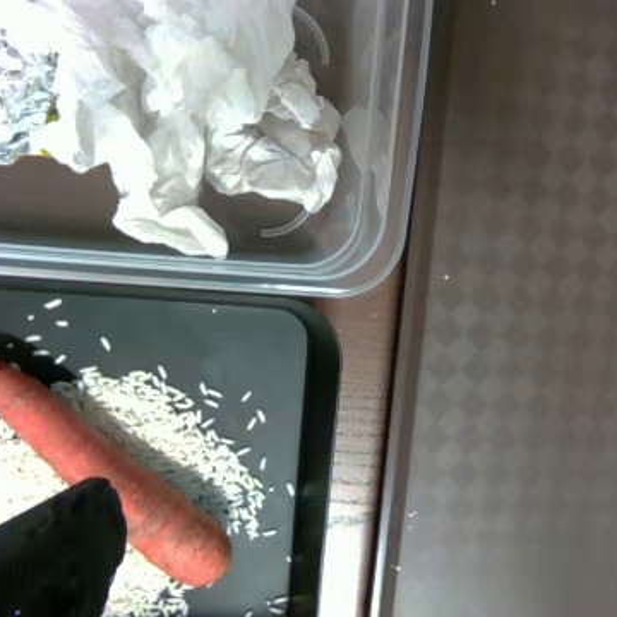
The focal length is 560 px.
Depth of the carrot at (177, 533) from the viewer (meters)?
0.225 m.
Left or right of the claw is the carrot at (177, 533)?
Left.
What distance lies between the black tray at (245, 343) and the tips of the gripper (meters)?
0.165 m.
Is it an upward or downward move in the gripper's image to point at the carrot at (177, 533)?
Down.
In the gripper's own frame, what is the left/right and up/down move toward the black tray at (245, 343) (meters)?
0.060 m to the left, 0.051 m down.
